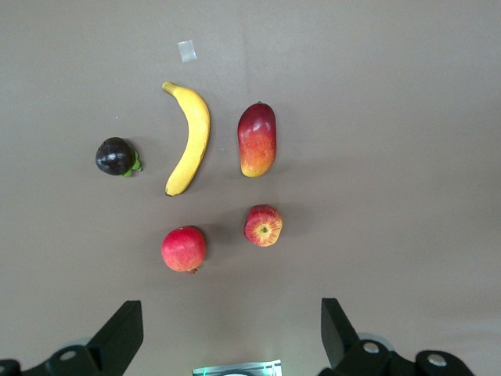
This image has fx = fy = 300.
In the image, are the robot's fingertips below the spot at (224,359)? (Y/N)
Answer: N.
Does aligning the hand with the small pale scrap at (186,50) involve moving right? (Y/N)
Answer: N.
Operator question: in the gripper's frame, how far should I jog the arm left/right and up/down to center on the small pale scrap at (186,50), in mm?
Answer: You'd move 97 millimeters left and 260 millimeters up.
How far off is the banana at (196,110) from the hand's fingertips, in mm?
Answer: The gap is 383 millimeters.
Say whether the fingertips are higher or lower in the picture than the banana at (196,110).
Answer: In the picture, the fingertips appear lower than the banana at (196,110).
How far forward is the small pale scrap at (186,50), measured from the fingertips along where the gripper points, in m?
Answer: 0.346 meters more.
